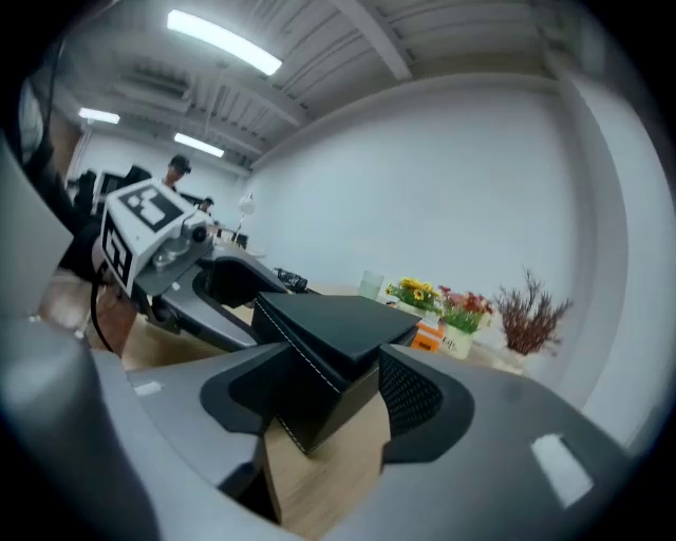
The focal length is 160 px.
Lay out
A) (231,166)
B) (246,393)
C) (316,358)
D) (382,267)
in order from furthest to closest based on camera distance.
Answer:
(231,166) → (382,267) → (316,358) → (246,393)

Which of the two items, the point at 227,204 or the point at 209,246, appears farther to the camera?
the point at 227,204

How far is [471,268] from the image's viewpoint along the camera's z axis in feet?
2.475

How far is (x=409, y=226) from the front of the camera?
3.381 feet

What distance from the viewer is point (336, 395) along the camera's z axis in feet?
0.247

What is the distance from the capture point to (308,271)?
164.3cm

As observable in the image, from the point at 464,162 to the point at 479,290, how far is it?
33.33 inches

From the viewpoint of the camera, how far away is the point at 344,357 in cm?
8.3

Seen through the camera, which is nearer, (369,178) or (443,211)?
(443,211)

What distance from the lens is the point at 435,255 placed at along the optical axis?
2.962 feet

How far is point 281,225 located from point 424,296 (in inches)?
83.13

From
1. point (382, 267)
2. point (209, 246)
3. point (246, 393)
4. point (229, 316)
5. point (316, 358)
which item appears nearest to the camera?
point (246, 393)

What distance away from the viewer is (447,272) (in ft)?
2.776

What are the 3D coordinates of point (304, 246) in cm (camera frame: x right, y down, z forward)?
(-36.6, -23.4, 174.5)

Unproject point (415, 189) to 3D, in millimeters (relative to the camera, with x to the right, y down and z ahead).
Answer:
(565, -565, 1016)

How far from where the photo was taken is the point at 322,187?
169.1 centimetres

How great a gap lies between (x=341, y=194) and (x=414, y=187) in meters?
0.707

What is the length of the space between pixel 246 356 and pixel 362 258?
1214mm

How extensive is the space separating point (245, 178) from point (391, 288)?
214.46 inches

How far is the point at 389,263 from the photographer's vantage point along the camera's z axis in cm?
110.2

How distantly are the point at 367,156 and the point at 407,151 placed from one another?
1.328 ft

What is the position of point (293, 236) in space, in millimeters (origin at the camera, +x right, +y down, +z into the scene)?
(-554, -394, 1925)

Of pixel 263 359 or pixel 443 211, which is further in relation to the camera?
pixel 443 211
